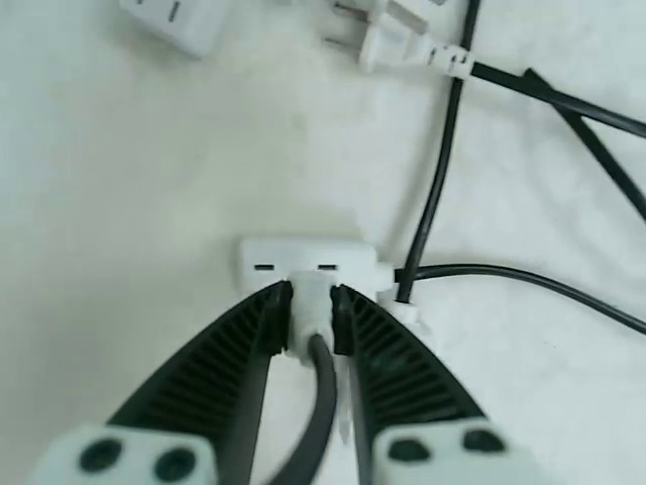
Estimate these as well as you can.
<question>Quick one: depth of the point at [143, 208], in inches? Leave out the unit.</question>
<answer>6.8</answer>
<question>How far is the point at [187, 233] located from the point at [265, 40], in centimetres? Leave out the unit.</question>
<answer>7.8</answer>
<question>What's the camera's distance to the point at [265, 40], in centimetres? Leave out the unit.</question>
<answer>16.9</answer>
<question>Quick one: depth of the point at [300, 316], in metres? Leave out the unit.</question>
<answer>0.126</answer>
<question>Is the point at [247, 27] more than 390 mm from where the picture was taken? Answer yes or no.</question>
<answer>no</answer>
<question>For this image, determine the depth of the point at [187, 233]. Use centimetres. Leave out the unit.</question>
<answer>17.4</answer>
